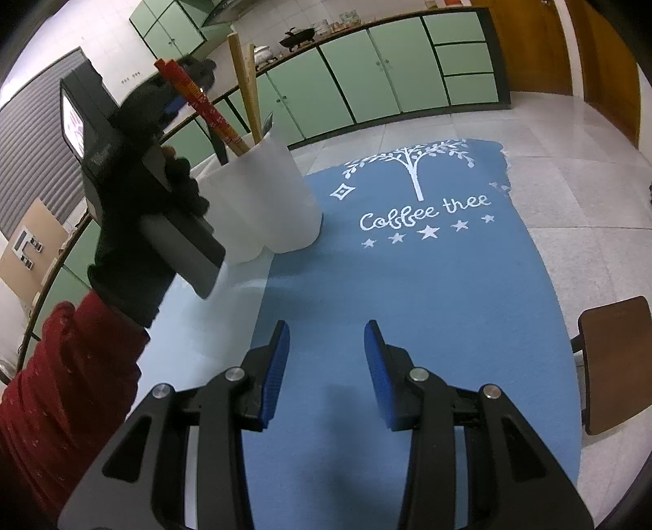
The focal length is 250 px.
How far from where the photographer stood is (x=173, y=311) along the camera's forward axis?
31.5cm

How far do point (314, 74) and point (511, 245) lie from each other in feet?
6.12

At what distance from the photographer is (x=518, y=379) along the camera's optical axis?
0.11 metres

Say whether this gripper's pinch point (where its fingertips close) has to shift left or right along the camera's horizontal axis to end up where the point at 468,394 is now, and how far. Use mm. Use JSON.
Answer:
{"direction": "right", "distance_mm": 49}

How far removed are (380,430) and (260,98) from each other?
2.20 meters

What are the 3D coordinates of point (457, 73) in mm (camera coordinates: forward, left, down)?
(1096, -856, -1262)

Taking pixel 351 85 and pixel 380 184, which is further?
pixel 351 85

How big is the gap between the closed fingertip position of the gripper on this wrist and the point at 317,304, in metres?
0.09

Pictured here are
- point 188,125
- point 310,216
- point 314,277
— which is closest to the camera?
point 314,277

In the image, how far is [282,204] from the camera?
226 millimetres

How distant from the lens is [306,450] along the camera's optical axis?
5.42 inches

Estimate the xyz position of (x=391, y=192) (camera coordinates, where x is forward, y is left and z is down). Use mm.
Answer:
(261, -72, -82)

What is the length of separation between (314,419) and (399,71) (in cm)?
184.5

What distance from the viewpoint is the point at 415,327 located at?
0.16m

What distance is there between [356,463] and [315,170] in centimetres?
162.6

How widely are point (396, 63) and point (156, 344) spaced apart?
1849mm

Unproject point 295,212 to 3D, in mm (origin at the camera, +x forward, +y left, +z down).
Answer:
(238, 31, -53)

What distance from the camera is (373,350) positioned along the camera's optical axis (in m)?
0.10

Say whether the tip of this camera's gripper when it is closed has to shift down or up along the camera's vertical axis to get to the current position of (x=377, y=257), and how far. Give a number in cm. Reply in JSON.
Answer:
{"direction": "up", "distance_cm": 4.5}

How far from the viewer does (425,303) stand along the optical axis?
171mm

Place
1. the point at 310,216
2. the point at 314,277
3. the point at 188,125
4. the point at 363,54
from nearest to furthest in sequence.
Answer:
the point at 314,277 → the point at 310,216 → the point at 363,54 → the point at 188,125

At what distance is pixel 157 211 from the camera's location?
134 mm

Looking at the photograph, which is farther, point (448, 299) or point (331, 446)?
point (448, 299)

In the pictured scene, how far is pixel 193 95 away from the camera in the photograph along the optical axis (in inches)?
4.48

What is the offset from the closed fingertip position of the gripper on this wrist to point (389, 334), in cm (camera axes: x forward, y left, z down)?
(4.0, -4.4, 1.2)

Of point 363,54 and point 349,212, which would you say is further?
point 363,54

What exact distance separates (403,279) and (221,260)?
14.1 cm
